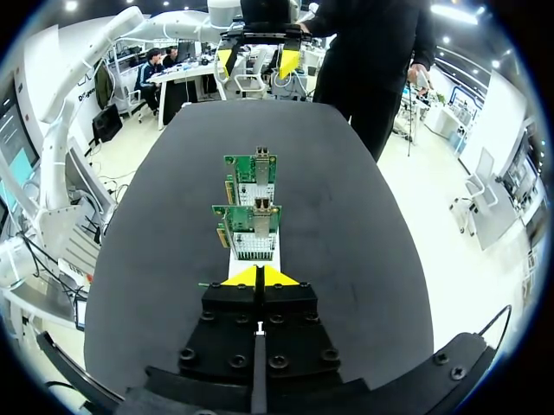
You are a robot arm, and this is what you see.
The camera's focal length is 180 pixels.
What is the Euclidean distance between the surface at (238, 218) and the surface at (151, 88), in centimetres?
309.1 centimetres
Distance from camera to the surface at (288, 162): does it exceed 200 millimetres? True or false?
true
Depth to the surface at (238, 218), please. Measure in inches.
7.2 inches
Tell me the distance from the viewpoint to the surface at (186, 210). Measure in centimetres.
34.0 centimetres
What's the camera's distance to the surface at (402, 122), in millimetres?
2500 millimetres
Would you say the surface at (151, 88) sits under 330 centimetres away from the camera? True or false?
true
